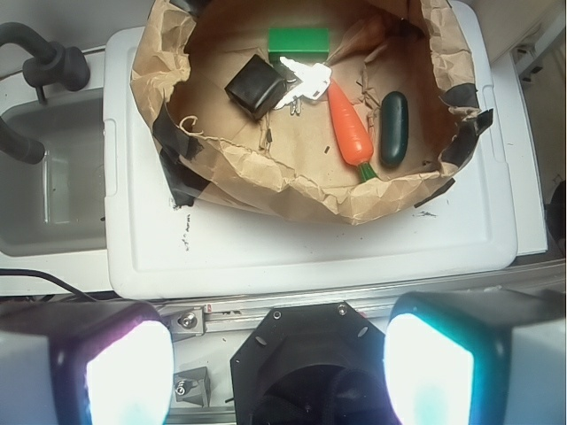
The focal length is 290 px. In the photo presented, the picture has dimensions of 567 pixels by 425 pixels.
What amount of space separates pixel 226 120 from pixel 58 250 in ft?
0.747

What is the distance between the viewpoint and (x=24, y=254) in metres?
0.303

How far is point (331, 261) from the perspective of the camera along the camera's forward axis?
0.942 feet

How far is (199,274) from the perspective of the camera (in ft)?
0.951

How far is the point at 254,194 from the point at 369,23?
8.25 inches

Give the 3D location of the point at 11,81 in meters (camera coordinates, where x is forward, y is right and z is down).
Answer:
(0.318, -0.312, -0.165)

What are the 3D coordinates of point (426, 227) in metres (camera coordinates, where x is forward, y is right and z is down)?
(0.287, 0.157, 0.011)

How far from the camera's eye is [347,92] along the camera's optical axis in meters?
0.295

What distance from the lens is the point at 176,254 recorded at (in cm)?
29.2

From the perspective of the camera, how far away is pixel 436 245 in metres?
0.285

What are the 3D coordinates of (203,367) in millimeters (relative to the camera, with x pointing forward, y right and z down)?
(283, -65, 149)

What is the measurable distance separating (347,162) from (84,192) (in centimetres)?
27.7

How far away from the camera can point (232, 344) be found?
0.284 meters

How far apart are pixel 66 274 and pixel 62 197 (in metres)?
0.084

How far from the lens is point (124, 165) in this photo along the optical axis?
0.300m

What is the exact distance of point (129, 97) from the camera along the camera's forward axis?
30.4cm

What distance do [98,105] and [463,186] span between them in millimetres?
396

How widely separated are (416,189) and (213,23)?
0.251 meters
